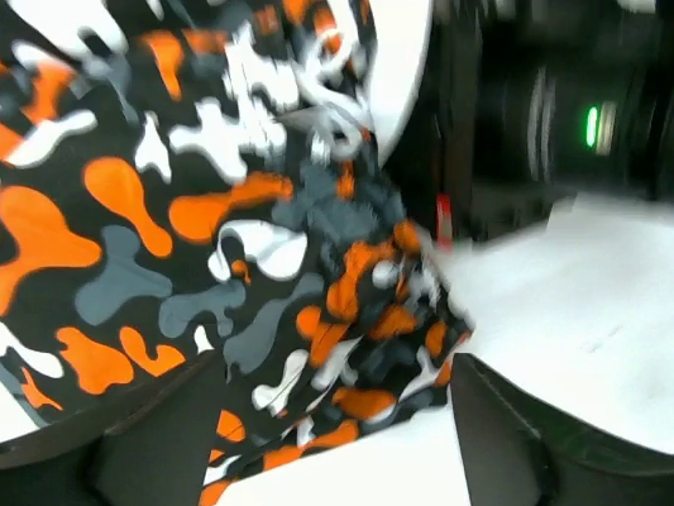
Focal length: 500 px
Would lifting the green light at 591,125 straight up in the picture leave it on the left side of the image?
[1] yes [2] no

[2] no

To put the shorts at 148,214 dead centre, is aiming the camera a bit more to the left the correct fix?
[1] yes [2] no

[1] yes

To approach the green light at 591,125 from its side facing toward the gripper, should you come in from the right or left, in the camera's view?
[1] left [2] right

[1] left

